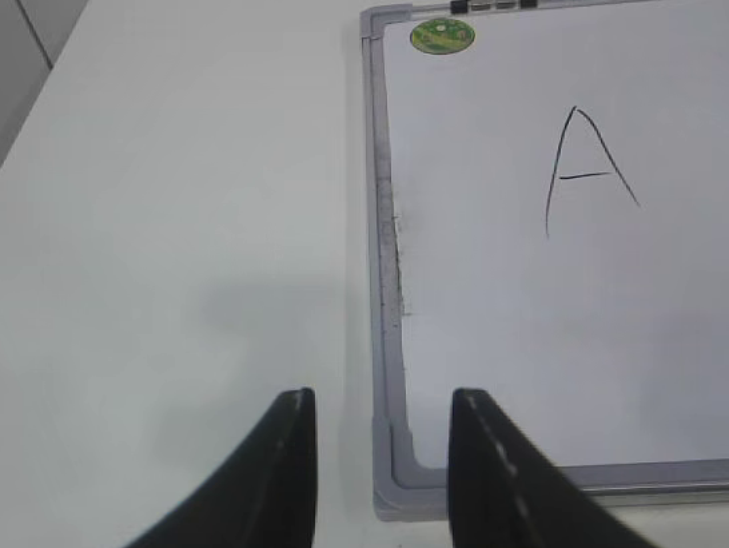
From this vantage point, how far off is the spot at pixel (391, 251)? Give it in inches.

Measured from the camera, the spot at pixel (391, 251) is 16.6 inches away.

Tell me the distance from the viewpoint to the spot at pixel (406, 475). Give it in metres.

Seen from the camera, the spot at pixel (406, 475) lies at a depth of 0.322 metres.

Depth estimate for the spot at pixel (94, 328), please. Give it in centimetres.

From where the picture was taken, the spot at pixel (94, 328) is about 41.0 centimetres away.

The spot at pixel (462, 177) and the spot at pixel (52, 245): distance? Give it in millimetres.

The spot at pixel (462, 177) and the spot at pixel (52, 245) are 289 millimetres apart.

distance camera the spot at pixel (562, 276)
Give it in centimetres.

The estimated depth of the spot at pixel (562, 276) from the camera is 39.7 centimetres.

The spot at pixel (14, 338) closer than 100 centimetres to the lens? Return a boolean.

true

